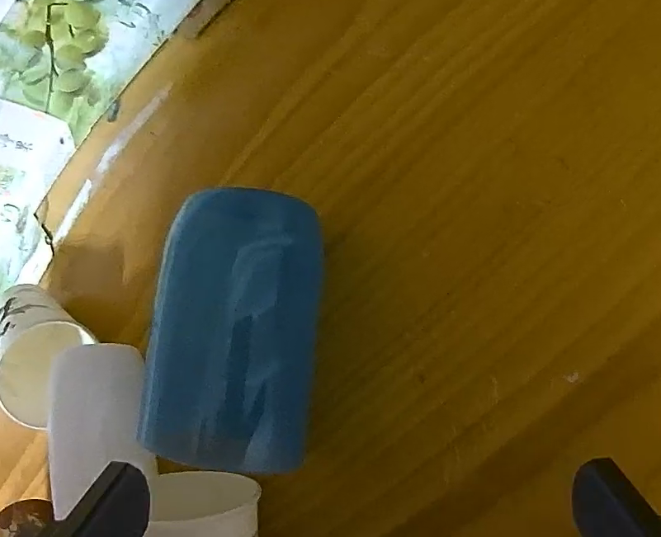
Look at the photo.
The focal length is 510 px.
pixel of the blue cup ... (236, 330)
